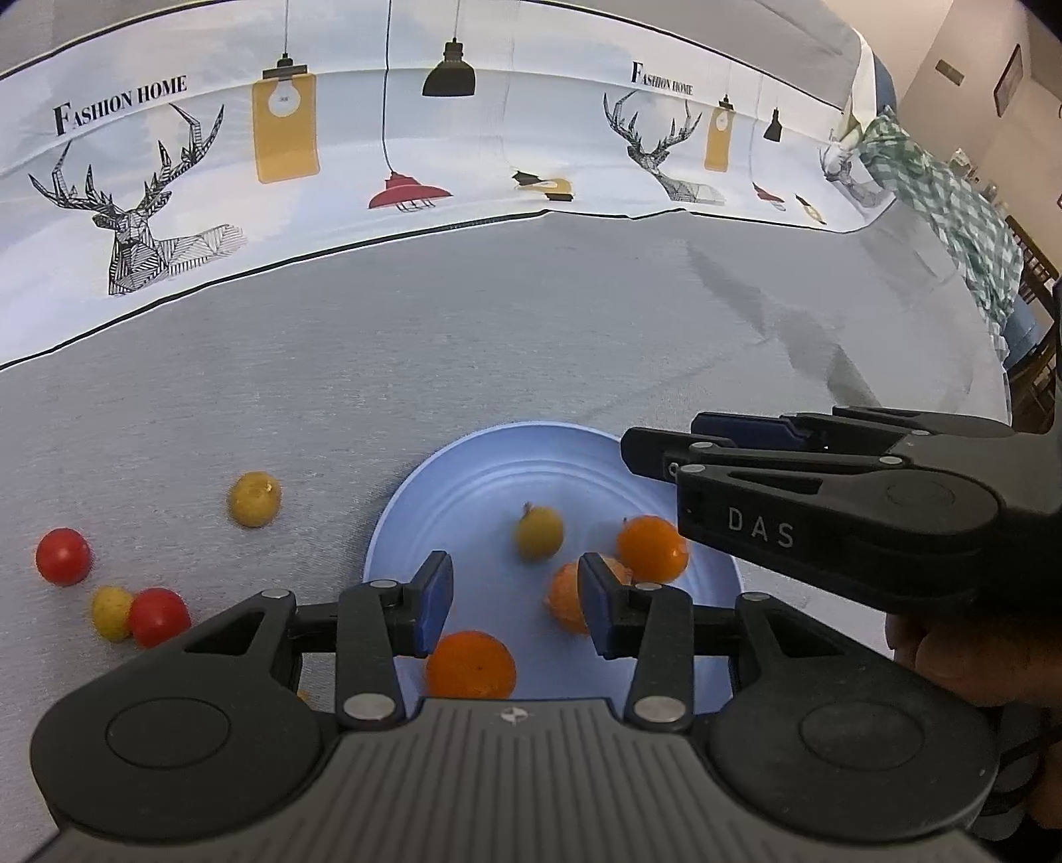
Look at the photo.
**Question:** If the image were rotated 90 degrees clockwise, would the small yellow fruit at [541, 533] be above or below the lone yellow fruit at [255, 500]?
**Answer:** below

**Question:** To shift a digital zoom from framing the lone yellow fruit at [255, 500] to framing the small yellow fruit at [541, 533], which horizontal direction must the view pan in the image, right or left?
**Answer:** right

